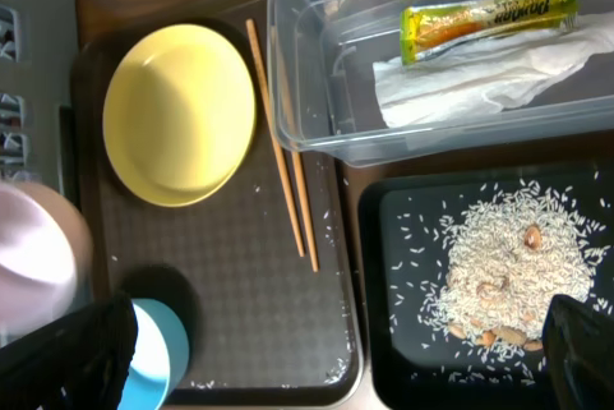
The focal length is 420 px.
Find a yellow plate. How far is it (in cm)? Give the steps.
Pixel: (180, 102)
Edge pixels: (179, 26), (179, 206)
Span in the image = 206 − 26 = 180 px
True span ≈ 18.5 cm
Depth = focal length × true span ÷ span in the image = 420 × 18.5 ÷ 180 = 43.2 cm
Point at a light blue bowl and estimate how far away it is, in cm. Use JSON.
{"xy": [157, 367], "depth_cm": 43.5}
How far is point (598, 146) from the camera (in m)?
0.32
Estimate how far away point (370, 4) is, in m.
0.36
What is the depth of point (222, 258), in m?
0.42
